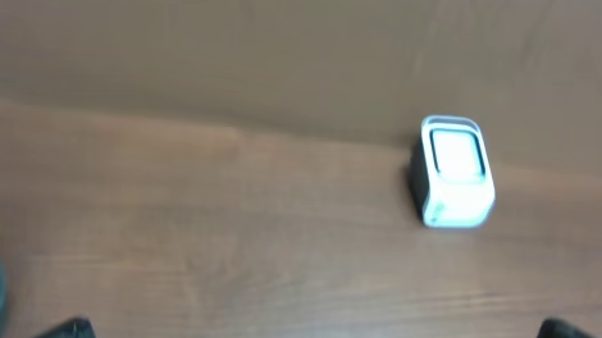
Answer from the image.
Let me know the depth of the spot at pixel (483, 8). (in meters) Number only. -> 0.523
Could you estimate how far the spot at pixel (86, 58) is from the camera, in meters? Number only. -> 0.605
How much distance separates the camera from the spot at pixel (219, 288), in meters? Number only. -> 0.444
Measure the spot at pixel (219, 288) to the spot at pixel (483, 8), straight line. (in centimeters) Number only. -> 46.2
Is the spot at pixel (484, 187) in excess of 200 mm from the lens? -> yes
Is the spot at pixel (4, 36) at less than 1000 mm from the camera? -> yes
